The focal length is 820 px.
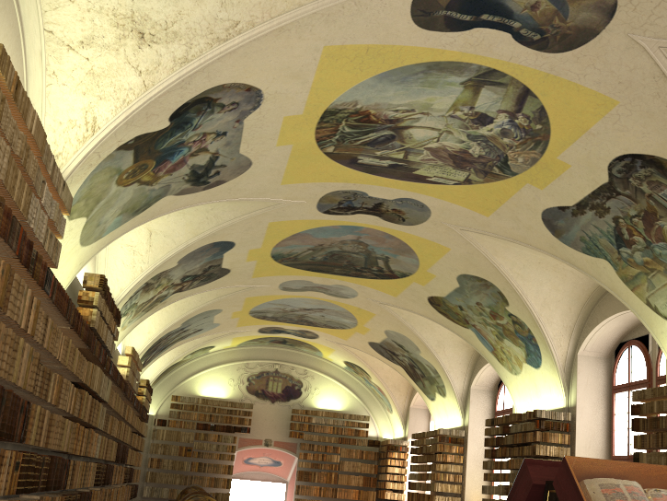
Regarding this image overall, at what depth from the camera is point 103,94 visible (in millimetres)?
10276

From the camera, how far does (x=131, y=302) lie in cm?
1898

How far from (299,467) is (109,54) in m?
27.5

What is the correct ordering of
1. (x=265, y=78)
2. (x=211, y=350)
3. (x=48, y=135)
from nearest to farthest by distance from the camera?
(x=48, y=135) < (x=265, y=78) < (x=211, y=350)

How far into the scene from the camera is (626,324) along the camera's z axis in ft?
60.2

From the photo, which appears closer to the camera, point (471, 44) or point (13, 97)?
point (13, 97)

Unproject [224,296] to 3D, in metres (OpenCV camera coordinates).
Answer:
(-3.27, 1.38, 24.82)

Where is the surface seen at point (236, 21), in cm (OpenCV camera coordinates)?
(-114, -271, 986)

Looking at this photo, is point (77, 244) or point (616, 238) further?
point (616, 238)

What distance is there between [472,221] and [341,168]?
328 centimetres

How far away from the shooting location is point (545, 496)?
5.85 meters

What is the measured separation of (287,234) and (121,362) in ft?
19.3

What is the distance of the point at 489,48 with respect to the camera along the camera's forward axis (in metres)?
11.0

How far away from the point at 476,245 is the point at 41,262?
10.9m

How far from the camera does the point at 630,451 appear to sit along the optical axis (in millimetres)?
17891

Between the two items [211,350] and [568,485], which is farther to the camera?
[211,350]

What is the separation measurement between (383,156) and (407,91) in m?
2.54

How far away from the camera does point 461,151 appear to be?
46.4ft

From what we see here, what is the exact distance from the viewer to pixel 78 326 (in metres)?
12.2

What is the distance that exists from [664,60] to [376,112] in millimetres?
4485

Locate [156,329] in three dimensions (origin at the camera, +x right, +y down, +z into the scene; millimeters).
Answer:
(-5424, 2427, 25328)

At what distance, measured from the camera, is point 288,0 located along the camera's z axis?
967 centimetres

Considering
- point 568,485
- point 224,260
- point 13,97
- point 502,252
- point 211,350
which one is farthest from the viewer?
point 211,350
